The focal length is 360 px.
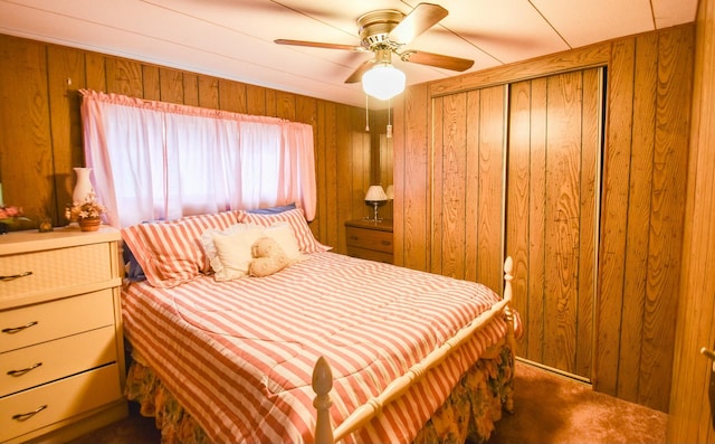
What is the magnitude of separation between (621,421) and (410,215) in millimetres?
2007

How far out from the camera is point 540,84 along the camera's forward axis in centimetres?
254

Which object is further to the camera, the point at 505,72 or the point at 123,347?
the point at 505,72

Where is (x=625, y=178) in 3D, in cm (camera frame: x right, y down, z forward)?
(161, -26, 218)

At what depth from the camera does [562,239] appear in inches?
98.6

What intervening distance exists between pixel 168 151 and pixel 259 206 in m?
0.85

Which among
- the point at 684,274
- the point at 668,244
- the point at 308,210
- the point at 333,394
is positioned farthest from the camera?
the point at 308,210

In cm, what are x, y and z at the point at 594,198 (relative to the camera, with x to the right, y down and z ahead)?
(154, -15, 236)

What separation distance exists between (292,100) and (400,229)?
1578 millimetres

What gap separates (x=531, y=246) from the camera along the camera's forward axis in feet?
8.69

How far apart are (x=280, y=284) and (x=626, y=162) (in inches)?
86.2

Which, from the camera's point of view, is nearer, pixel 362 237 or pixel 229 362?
pixel 229 362

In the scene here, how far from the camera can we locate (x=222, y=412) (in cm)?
130

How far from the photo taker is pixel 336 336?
4.78 feet

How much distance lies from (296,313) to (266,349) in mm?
353

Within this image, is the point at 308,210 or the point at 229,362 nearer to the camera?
the point at 229,362

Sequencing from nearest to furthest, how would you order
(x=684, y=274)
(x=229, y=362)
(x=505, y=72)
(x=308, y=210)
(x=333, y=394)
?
(x=333, y=394), (x=229, y=362), (x=684, y=274), (x=505, y=72), (x=308, y=210)

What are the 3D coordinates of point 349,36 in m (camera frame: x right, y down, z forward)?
(-0.05, -1.05, 2.05)

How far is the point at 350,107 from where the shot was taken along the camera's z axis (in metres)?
3.97

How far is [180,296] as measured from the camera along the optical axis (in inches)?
77.0

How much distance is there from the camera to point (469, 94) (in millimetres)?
2863

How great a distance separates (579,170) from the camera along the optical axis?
2.41 metres

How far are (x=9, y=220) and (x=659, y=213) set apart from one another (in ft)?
11.8
